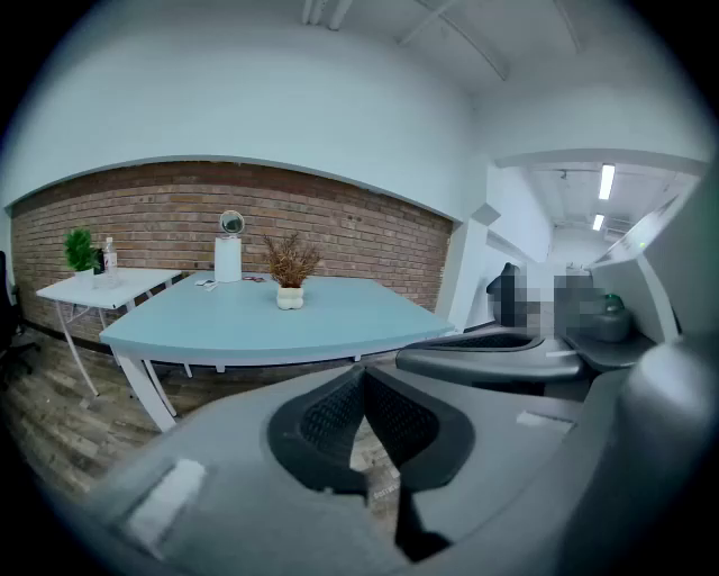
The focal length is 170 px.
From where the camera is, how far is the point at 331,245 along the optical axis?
1.123 m

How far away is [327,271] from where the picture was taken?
115.7 centimetres

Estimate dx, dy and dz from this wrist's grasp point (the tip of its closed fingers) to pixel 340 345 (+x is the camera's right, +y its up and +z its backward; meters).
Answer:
(-0.060, -0.104, -0.319)

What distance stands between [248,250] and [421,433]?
3.757ft

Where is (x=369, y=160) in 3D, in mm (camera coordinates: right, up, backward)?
(53, 802, -936)

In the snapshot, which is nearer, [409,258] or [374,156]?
[374,156]

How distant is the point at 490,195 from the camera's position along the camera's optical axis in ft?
3.991

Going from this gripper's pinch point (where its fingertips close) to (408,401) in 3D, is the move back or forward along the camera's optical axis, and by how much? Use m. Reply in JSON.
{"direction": "back", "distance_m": 0.044}

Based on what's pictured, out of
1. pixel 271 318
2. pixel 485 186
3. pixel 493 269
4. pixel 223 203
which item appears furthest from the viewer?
pixel 493 269

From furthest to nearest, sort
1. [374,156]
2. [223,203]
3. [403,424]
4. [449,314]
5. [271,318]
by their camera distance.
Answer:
[449,314] > [374,156] > [223,203] > [271,318] > [403,424]

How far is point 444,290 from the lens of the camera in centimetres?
165.1

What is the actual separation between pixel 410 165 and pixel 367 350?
1259 mm

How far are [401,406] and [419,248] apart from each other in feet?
4.977

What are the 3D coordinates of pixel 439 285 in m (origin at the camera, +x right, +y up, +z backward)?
(0.830, 0.009, -1.685)

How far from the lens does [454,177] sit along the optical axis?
1.248m

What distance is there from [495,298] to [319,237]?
2256 millimetres

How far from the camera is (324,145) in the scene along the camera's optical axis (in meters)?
0.807

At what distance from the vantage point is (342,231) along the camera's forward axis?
3.692 feet

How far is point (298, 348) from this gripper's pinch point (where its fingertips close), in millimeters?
328

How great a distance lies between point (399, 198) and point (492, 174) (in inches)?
40.31

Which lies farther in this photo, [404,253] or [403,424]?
[404,253]

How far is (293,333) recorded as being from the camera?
0.430 m

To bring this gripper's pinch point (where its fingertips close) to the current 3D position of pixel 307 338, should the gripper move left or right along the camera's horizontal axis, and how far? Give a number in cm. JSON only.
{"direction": "left", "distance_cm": 14.9}

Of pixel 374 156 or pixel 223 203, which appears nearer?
pixel 223 203

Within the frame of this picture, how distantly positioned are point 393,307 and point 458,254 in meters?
1.171

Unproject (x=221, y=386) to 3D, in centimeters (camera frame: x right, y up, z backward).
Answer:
(-95.8, -69.5, -87.4)

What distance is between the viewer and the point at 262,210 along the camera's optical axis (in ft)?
2.904
